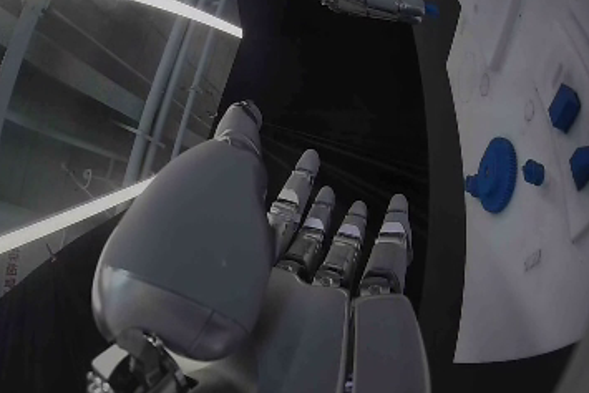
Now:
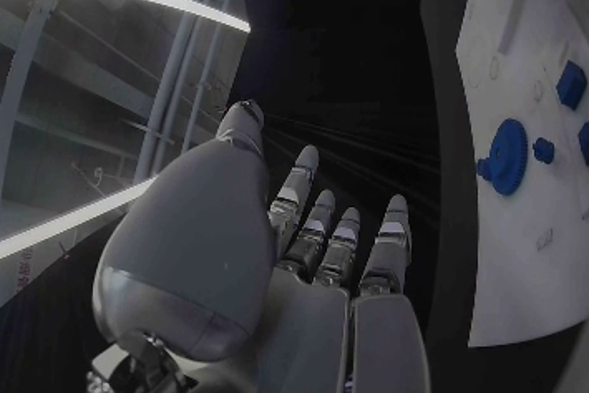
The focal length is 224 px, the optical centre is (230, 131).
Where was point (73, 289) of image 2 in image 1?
[60, 292]
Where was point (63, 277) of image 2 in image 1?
[50, 280]
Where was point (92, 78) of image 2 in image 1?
[83, 79]
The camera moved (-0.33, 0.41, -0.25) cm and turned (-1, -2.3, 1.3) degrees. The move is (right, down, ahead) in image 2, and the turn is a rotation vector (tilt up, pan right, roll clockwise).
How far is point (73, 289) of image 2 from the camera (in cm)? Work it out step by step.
Same point in image 1: (60, 292)
Lens distortion: too large to triangulate
Depth by eye ≈ 62.4 cm
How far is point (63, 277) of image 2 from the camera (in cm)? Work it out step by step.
Same point in image 1: (50, 280)
Lens distortion: too large to triangulate
Depth by eye ≈ 64.9 cm
